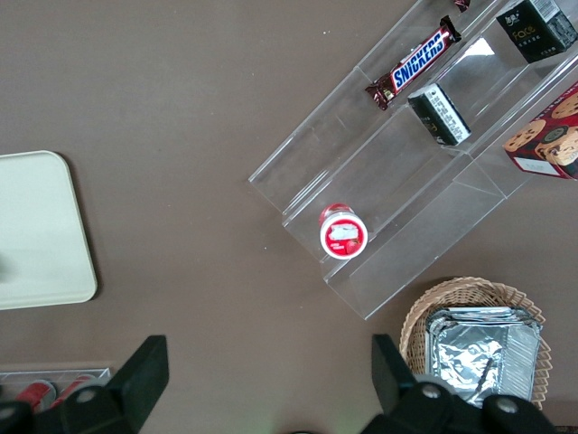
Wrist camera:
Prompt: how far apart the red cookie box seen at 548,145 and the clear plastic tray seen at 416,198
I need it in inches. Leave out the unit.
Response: 5.6

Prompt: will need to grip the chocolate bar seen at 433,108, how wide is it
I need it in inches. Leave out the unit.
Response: 1.6

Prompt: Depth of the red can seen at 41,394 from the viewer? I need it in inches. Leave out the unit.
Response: 24.6

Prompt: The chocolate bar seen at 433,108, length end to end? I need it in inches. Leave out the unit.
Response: 3.0

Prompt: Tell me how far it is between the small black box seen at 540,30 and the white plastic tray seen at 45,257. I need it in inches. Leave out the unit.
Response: 31.1

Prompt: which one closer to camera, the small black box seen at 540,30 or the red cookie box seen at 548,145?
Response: red cookie box

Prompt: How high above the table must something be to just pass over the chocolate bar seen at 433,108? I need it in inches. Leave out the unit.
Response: 5.7

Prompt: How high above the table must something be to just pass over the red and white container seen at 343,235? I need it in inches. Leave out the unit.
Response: 6.8

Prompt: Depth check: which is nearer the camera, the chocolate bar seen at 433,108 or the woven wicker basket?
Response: chocolate bar

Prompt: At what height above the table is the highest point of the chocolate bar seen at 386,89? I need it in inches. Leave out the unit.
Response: 2.0

